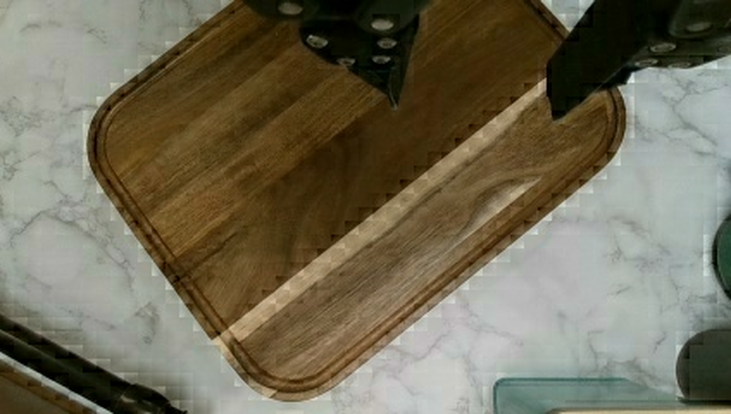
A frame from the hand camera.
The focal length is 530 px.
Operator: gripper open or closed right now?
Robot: It's open, with a wide gap between the two black fingers.
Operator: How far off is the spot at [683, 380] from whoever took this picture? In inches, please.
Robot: 16.9 inches
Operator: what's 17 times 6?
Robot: 17 times 6 is 102.
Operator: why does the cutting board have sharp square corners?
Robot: It doesn't, its corners are rounded.
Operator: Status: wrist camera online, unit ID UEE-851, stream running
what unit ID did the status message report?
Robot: The reported unit ID is UEE-851.
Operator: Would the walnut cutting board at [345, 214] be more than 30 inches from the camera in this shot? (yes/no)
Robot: No
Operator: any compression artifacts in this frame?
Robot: Yes, blocky artifacts are visible, especially around the board's edges.
